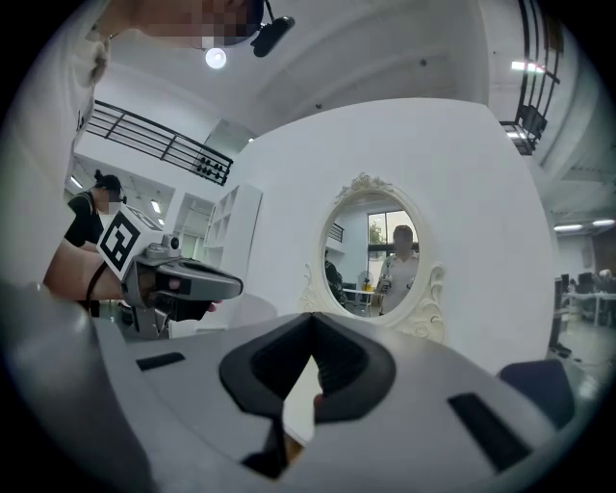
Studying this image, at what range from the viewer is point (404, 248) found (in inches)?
19.50

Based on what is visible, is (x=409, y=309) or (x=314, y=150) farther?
(x=314, y=150)

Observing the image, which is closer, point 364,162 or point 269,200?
point 364,162

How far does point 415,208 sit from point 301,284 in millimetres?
647

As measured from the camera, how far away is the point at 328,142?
0.933 meters

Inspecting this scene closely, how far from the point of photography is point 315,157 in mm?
979

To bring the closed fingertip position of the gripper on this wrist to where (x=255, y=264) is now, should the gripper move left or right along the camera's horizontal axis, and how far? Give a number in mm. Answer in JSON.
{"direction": "left", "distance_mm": 443}

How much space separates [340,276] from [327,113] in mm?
1424

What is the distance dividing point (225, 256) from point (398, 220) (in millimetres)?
1227

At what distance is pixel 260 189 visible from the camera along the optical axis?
4.755ft

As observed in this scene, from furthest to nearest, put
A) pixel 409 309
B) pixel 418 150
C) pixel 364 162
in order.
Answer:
1. pixel 364 162
2. pixel 418 150
3. pixel 409 309

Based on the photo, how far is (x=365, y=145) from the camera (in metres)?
0.712

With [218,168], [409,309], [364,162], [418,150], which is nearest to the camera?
[409,309]

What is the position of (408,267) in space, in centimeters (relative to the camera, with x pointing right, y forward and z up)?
(35.4, 46.8, -9.0)

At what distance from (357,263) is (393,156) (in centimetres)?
54.0

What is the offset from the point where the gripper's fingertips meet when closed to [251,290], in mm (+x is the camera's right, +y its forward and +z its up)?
(-466, 972, -327)

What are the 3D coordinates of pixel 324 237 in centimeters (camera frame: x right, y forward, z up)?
(6.9, 73.3, 2.7)

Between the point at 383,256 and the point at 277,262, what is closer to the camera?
the point at 383,256

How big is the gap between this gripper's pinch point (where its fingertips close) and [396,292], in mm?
504

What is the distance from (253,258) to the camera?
117.3 centimetres

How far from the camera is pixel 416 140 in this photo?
52.2 cm

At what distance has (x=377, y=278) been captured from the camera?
0.541 meters

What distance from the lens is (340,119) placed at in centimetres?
93.4

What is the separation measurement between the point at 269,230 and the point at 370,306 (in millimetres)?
874

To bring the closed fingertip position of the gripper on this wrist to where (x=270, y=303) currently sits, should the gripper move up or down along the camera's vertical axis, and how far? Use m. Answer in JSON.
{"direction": "down", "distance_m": 0.351}

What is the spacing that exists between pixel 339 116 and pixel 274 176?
78.0cm

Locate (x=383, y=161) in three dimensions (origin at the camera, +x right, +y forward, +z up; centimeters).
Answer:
(35.3, 61.3, 39.8)
